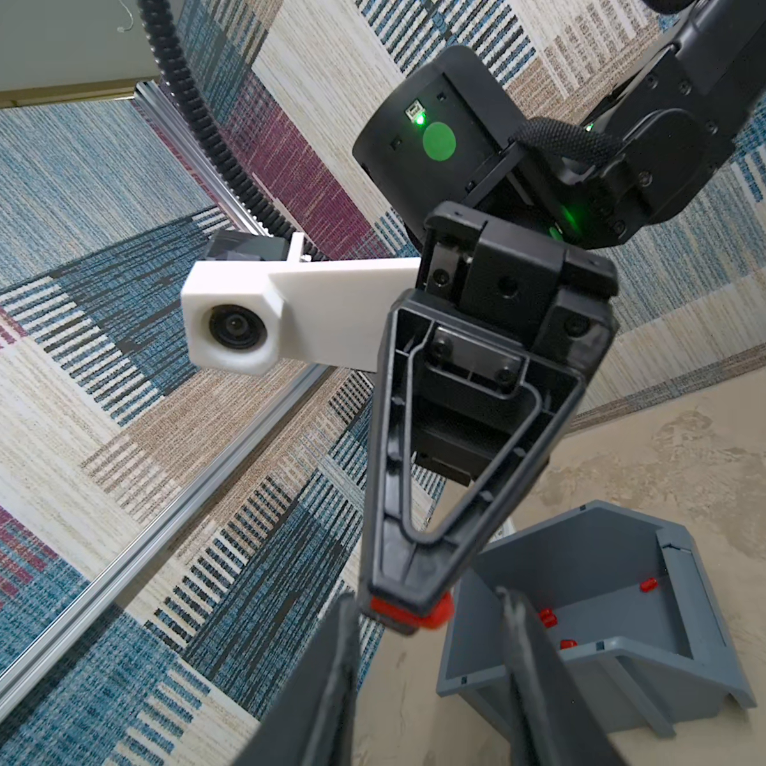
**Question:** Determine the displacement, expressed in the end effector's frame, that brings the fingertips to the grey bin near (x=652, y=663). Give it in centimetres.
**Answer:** right 16.5 cm, down 24.3 cm, forward 13.4 cm

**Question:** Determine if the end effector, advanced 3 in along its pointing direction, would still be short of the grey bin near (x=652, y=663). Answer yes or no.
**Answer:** yes

